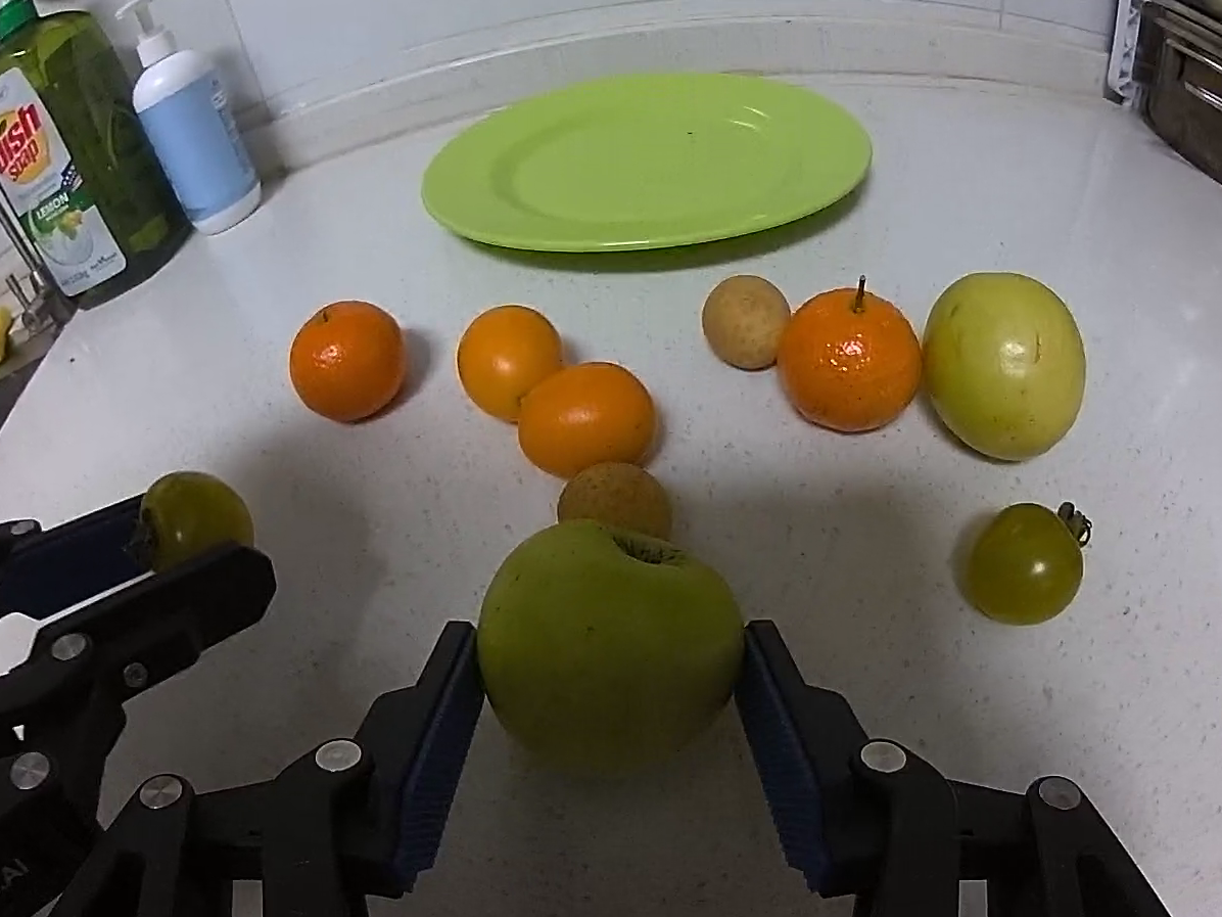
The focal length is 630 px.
Which way would a fan aimed from the small dark green tomato at pixel (1022, 577) at the large green apple at pixel (608, 641) push the air, right or left as seen by the camera?
Answer: left
From the camera's view, which of right or left makes the statement 'the large green apple at pixel (608, 641) lies to the ___ of the small dark green tomato at pixel (1022, 577)' true?
Answer: left
